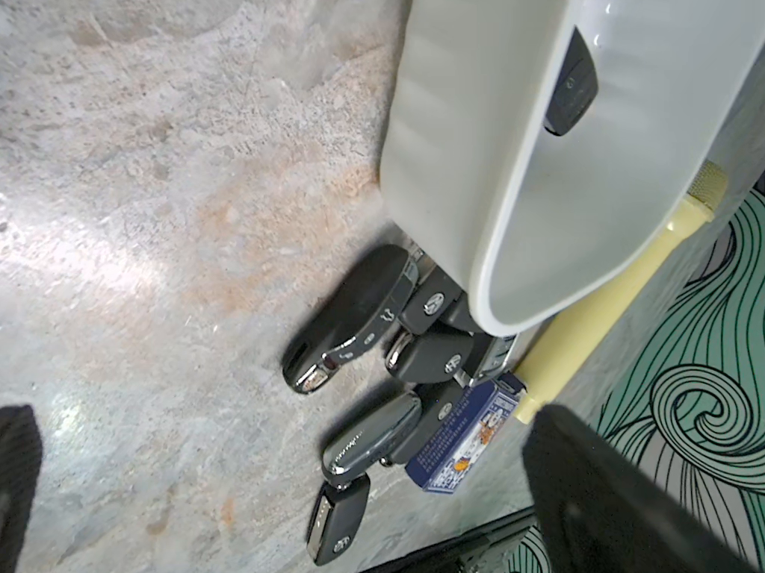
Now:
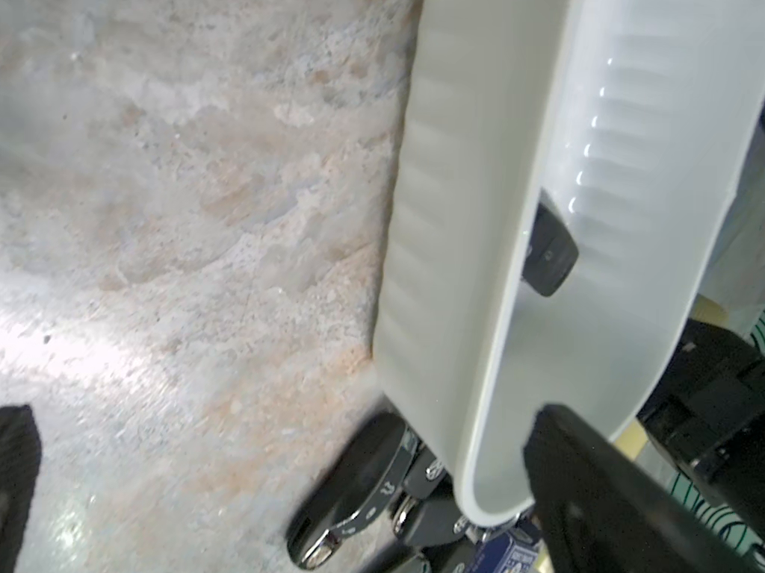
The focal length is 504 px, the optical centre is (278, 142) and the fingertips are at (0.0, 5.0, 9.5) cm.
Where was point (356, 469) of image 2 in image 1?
[355, 297]
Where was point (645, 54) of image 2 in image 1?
out of view
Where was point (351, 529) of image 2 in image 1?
[348, 353]
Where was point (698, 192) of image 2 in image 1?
[738, 15]
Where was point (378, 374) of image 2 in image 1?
[384, 199]
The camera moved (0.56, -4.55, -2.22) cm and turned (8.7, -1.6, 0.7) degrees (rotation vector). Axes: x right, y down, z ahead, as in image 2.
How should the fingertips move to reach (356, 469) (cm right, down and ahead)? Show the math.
Match in image 1: (355, 297)
Lens distortion: small, but non-square pixels can throw off triangulation
Depth by eye ≈ 23.5 cm
Right of the camera ≈ 3.6 cm
Down from the camera ≈ 14.3 cm
Offset = (right, down, depth) - fingertips = (3.6, 14.3, 23.5) - (0.0, 5.0, 9.5) = (3.6, 9.3, 14.0) cm
If I closed now, would that point be between the fingertips? no
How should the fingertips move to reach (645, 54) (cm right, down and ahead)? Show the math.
Match in image 1: out of view, so can't triangulate
Depth by eye ≈ 24.9 cm
Right of the camera ≈ 18.2 cm
Down from the camera ≈ -4.1 cm
Offset = (right, down, depth) - fingertips = (18.2, -4.1, 24.9) - (0.0, 5.0, 9.5) = (18.2, -9.1, 15.4) cm
If I closed now, would that point be between the fingertips? no
